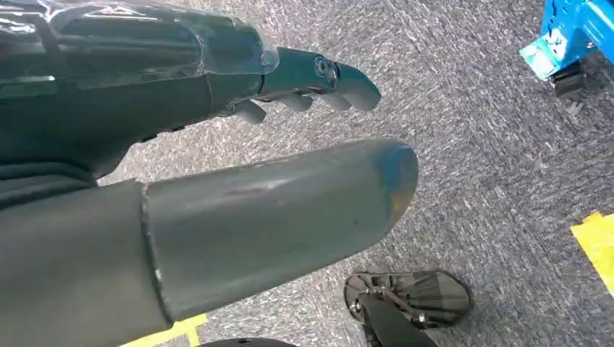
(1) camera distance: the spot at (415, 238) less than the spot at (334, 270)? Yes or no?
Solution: yes
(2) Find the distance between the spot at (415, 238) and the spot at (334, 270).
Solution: 18.3 cm
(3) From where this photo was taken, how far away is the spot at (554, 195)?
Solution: 45.4 cm
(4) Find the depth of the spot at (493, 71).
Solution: 50.5 cm
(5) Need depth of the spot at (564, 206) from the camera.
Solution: 44.8 cm
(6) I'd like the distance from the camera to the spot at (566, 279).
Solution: 44.2 cm
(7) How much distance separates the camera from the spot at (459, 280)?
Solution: 51.5 cm
